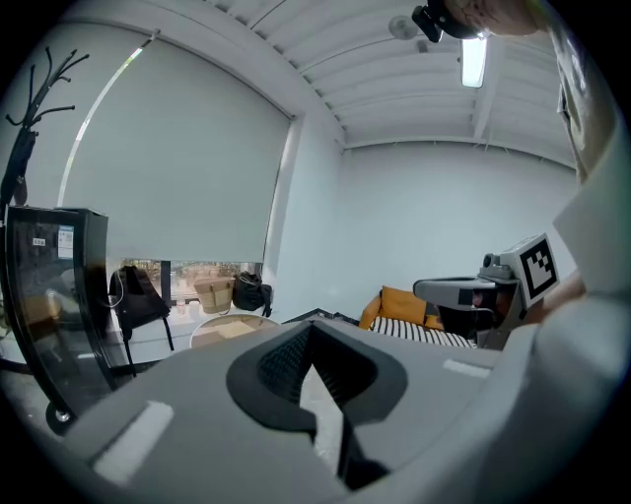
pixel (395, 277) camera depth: 1.821 m
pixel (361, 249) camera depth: 2.098 m
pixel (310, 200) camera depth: 1.730 m
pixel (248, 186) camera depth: 1.300 m
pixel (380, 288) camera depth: 1.920 m
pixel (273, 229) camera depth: 1.540 m
